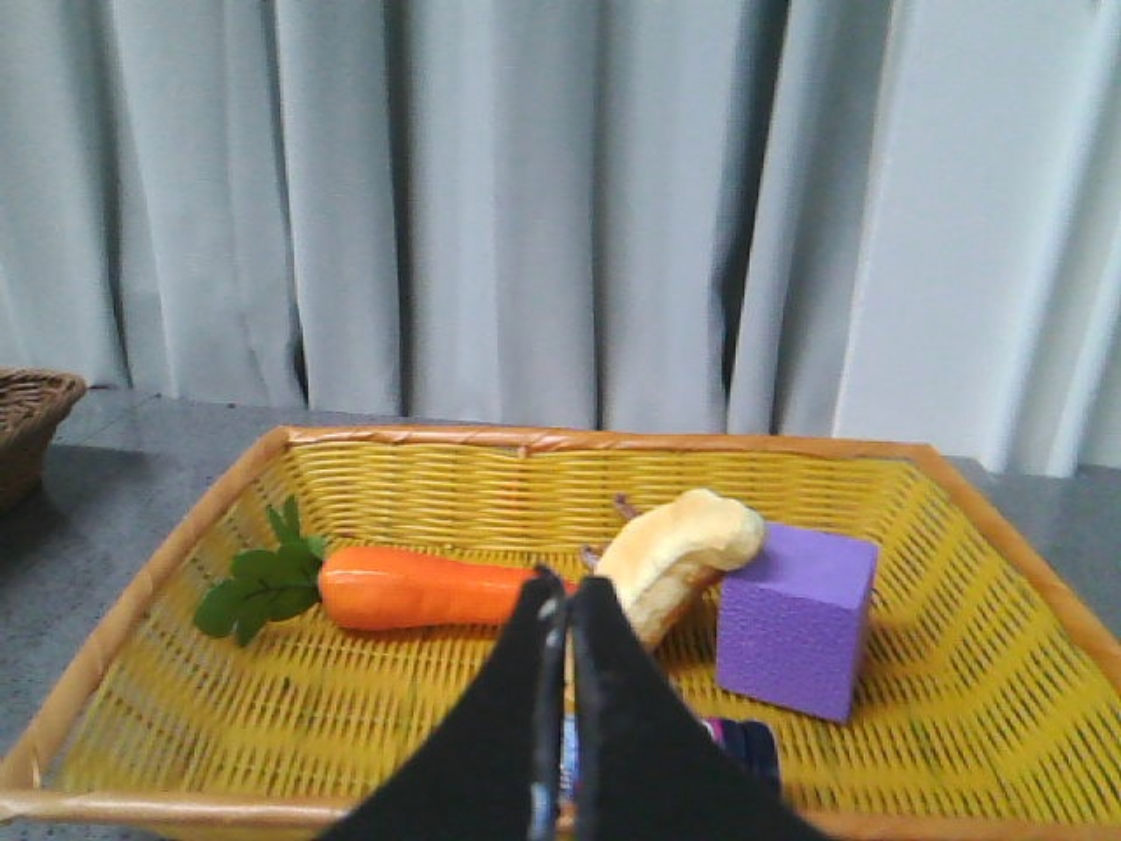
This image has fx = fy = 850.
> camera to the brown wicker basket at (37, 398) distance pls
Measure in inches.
Roughly 22.5 in
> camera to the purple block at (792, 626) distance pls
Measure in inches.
Roughly 14.6 in
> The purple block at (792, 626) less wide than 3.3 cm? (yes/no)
No
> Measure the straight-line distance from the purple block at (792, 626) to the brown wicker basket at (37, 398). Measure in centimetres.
Roughly 49.9 cm
